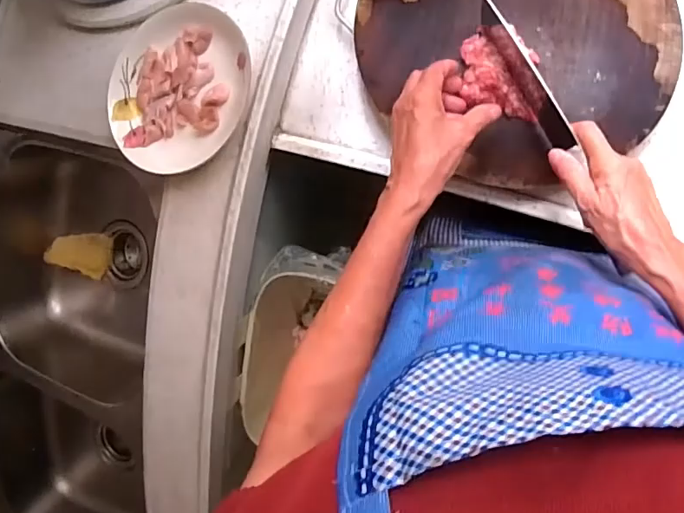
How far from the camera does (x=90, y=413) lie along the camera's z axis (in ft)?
2.63

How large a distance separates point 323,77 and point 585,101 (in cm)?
26.9

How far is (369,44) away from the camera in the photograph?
0.49m

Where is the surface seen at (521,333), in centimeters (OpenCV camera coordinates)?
(9.6, 4.2, 27.5)

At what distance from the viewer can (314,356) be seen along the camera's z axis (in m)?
0.38

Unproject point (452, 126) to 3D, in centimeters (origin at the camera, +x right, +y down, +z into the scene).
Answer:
(8.3, -10.3, 40.4)

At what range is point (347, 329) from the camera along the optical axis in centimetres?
38.2

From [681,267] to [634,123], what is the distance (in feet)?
0.61

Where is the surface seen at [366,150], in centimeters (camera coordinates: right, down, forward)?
(2.3, -10.9, 54.5)

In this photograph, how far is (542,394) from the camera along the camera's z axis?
21.3 cm

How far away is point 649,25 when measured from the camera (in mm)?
423

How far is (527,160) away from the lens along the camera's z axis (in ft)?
1.63

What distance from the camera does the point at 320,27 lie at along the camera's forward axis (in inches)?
21.22

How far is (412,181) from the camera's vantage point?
1.290ft
